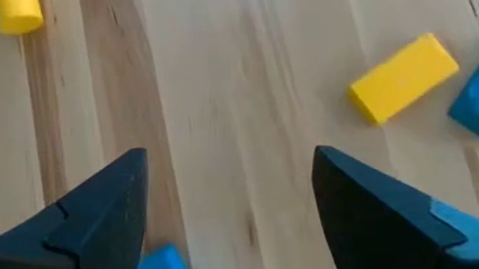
1. Does the yellow block at [420, 66] stretch wider than 4 cm? Yes or no?
no
2. How long does the yellow block at [420, 66] measure from end to end? Tell me briefly.
The maximum extent of the yellow block at [420, 66] is roughly 6.2 cm.
3. depth from camera for the yellow block at [420, 66]
Tell me briefly.
The depth of the yellow block at [420, 66] is 25.8 cm.
